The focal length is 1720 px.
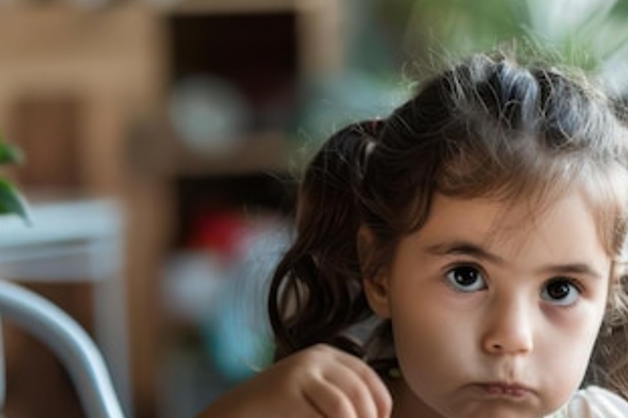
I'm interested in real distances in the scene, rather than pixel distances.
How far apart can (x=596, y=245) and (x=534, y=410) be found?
0.13m

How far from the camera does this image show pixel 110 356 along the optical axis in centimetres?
418

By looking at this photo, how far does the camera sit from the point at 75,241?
3752mm

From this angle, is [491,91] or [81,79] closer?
[491,91]

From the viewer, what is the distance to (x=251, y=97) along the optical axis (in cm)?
502

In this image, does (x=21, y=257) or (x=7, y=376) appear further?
(x=7, y=376)

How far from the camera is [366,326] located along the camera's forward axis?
4.65 ft

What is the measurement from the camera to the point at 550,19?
4045mm

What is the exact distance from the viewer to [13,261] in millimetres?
3712

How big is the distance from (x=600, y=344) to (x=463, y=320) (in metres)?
0.28

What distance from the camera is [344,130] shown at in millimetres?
1381

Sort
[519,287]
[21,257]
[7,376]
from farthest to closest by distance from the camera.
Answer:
[7,376] → [21,257] → [519,287]

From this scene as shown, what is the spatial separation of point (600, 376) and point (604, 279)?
0.78 ft

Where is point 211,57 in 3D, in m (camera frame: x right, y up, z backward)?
(-0.31, 0.46, -5.24)

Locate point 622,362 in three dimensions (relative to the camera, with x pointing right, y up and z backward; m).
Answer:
(0.25, -0.13, -1.41)

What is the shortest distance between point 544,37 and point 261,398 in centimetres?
255

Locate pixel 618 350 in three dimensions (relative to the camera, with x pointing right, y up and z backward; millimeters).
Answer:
(253, -117, -1416)

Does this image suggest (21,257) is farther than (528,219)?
Yes

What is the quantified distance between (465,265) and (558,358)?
9 centimetres

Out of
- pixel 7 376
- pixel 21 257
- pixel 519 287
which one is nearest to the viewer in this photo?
pixel 519 287

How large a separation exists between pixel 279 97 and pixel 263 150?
0.57 ft

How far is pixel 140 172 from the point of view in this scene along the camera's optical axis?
189 inches

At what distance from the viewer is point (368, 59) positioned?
17.1ft
